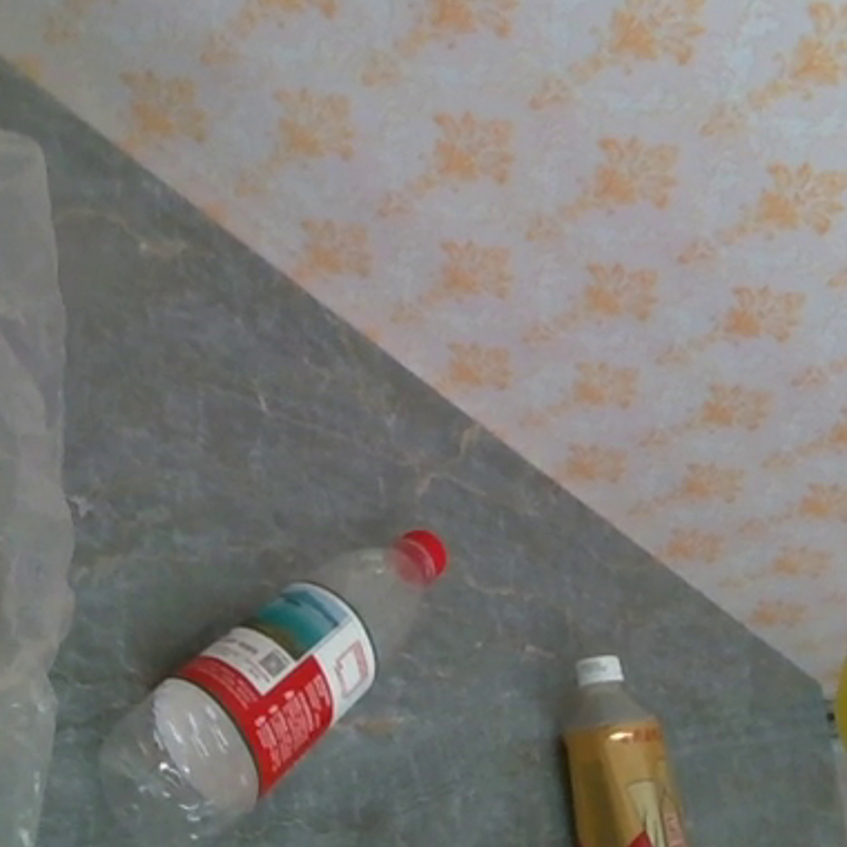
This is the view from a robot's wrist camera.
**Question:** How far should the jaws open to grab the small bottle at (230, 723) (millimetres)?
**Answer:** ~63 mm

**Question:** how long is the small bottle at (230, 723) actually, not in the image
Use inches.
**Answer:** ~8.9 in

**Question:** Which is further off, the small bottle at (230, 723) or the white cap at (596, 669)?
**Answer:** The white cap

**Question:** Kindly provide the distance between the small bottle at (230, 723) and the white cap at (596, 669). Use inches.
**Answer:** ~12.3 in

